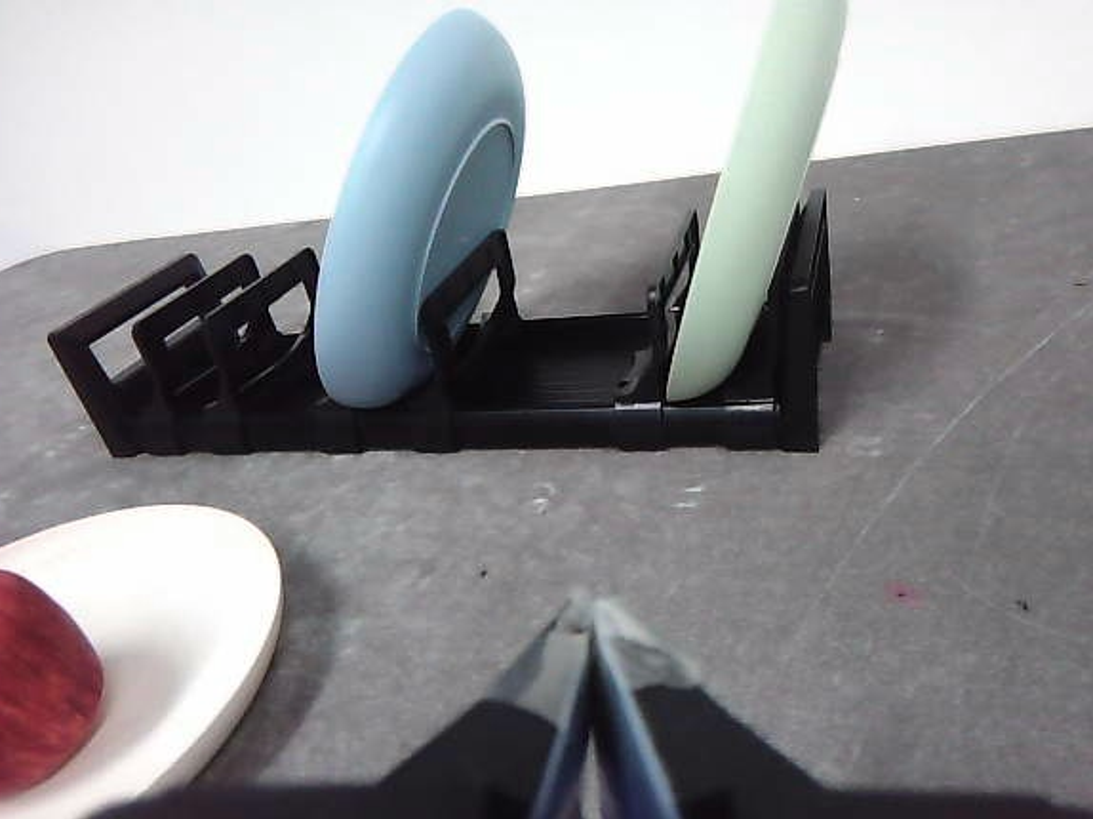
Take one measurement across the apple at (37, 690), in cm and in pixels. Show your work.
True size ≈ 6.5 cm
Edge pixels: (37, 587), (37, 785)
Size in pixels = 785 − 587 = 198 px
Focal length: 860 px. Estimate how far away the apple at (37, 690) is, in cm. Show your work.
Depth = focal length × true size / size in pixels = 860 × 6.5 / 198 = 28.2 cm
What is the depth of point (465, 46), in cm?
35.5
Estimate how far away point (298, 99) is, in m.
0.808
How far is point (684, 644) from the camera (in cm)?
29.6
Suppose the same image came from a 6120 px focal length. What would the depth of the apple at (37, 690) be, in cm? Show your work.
Depth = focal length × true size / size in pixels = 6120 × 6.5 / 198 = 200.9 cm
